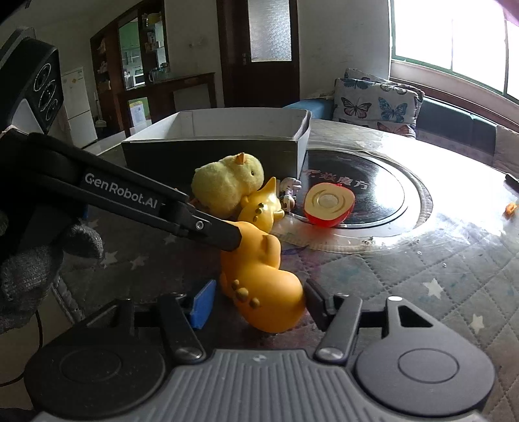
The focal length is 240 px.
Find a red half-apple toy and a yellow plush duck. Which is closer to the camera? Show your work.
Red half-apple toy: pixel (328, 203), depth ≈ 24.6 cm
Yellow plush duck: pixel (220, 183), depth ≈ 21.9 cm
Depths: 21.9 < 24.6
Closer: yellow plush duck
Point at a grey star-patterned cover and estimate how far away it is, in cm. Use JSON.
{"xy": [462, 279], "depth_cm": 17.4}
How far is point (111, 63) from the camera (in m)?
2.848
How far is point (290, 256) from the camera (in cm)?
22.0
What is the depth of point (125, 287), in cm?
19.4
